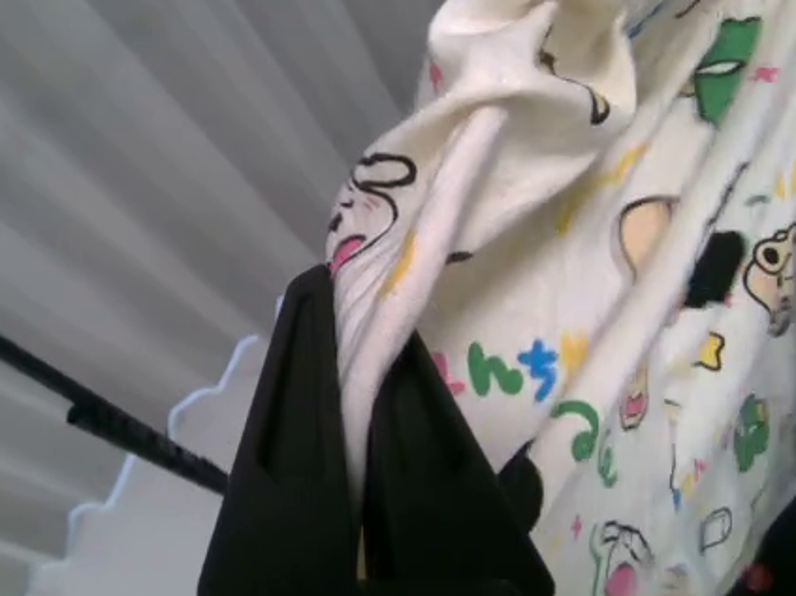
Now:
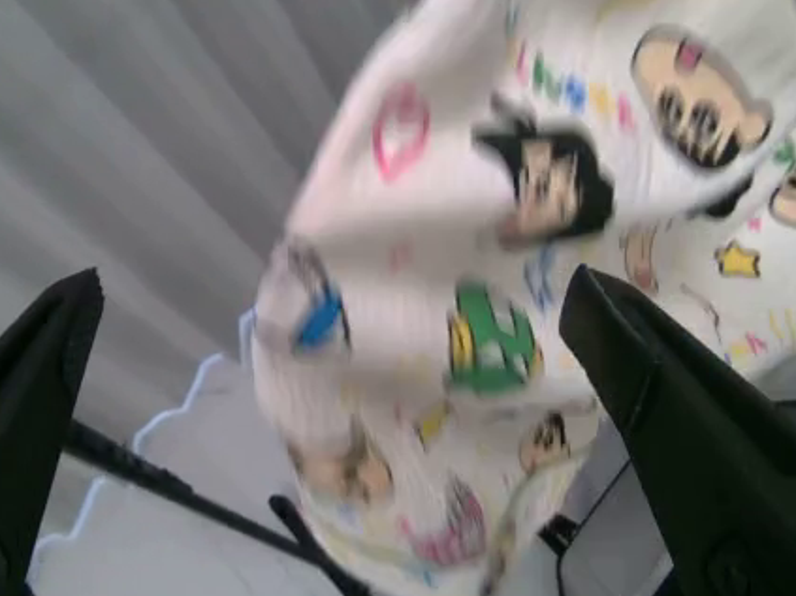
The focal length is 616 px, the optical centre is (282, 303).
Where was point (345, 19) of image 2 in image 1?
[398, 2]
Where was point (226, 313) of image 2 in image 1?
[262, 293]
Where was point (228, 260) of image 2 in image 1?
[267, 243]
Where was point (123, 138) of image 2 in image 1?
[169, 119]
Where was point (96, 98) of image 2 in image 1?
[145, 79]
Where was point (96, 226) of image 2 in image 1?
[139, 206]
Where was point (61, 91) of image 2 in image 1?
[110, 71]
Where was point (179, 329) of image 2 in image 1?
[216, 311]
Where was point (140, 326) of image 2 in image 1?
[177, 305]
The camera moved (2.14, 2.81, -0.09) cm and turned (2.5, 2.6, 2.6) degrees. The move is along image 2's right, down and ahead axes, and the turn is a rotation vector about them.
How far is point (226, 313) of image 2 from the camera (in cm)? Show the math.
Same point in image 1: (262, 293)
Lens distortion: small
Corrected for the turn = (262, 293) rotated by (-2.5, -2.6, -2.6) degrees = (234, 321)
Parallax in x = 234 - 226 = 8 px, too small to triangulate
Depth: about 155.8 cm
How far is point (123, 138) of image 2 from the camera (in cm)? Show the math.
Same point in image 1: (169, 119)
Lens distortion: small
Corrected for the turn = (169, 119) rotated by (-2.5, -2.6, -2.6) degrees = (134, 152)
Parallax in y = 152 - 138 = 14 px
Pixels from centre = 152 - 303 = -151 px
Depth = (focal length * move down - pixels from centre * move ahead) / parallax = (616 * 2.81 - (-151) * (-0.09)) / 14 = (1730.96 - 13.59) / 14 = 1717.37 / 14 = 122.7 cm
